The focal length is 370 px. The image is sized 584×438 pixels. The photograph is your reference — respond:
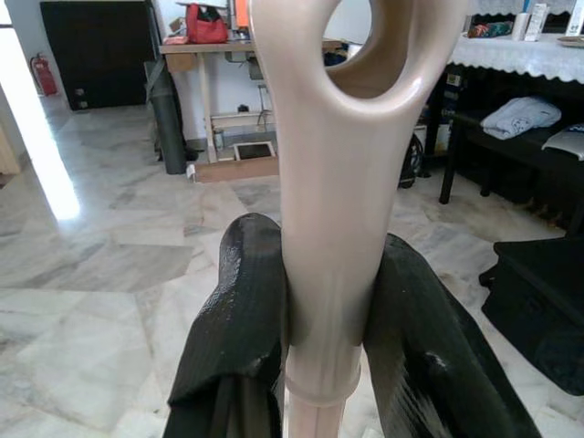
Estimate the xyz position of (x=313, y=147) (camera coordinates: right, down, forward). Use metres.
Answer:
(0.003, -0.012, 0.061)

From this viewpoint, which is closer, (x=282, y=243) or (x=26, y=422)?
(x=282, y=243)

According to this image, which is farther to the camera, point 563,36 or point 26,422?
point 563,36

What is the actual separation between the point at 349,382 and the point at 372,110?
7.9 cm

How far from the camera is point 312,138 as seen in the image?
60 millimetres

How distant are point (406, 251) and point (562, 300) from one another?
1.021m

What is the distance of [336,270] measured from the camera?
70 mm

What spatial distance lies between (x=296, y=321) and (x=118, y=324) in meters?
1.216

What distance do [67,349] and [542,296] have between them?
1288mm

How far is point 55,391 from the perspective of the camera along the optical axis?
3.080 feet

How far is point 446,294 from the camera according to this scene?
71mm

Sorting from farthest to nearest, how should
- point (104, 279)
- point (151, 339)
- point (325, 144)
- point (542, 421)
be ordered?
1. point (104, 279)
2. point (151, 339)
3. point (542, 421)
4. point (325, 144)

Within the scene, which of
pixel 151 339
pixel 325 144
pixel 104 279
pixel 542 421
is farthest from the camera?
pixel 104 279

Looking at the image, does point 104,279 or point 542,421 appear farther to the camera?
point 104,279

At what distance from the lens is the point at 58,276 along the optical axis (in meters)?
1.327

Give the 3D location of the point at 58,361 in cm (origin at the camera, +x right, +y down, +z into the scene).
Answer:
(-65.0, 38.9, 101.4)

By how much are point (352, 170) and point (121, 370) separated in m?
1.121

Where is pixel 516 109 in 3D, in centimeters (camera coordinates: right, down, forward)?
(81.2, -40.8, 135.4)

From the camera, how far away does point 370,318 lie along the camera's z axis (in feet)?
0.269

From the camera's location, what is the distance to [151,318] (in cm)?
114.9

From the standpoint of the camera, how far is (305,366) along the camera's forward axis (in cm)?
8.9

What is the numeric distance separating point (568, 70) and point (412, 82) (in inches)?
59.42

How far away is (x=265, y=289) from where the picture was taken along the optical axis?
0.067m
